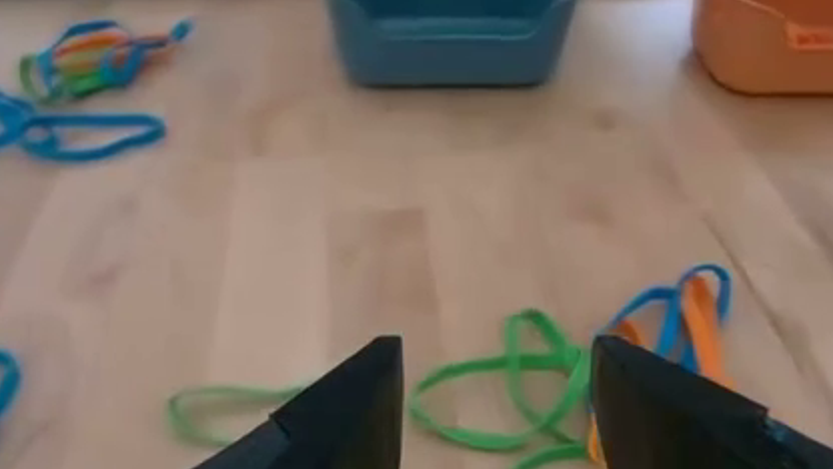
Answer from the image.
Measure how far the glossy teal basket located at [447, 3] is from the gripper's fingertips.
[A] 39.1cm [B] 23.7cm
[A] 39.1cm
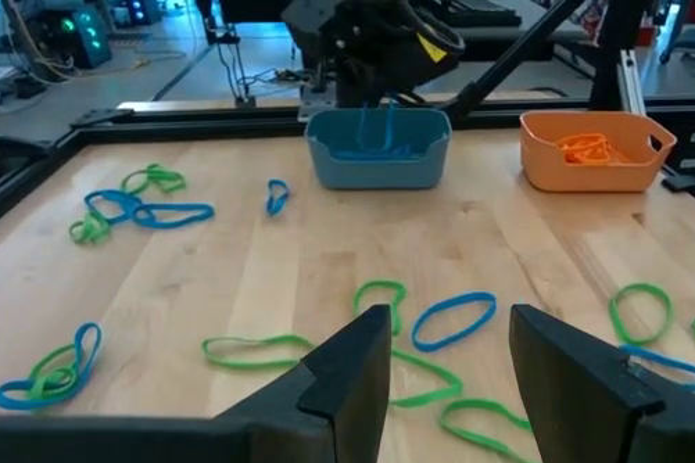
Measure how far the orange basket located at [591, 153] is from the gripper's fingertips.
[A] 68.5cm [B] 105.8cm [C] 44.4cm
[C] 44.4cm
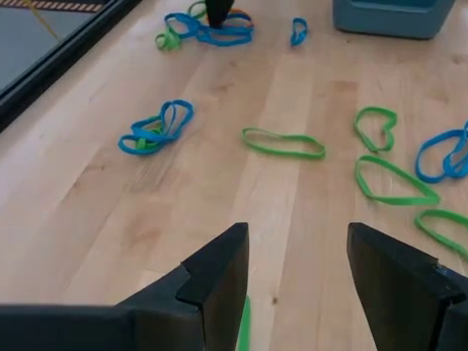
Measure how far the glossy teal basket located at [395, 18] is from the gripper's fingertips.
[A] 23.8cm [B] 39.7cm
[B] 39.7cm
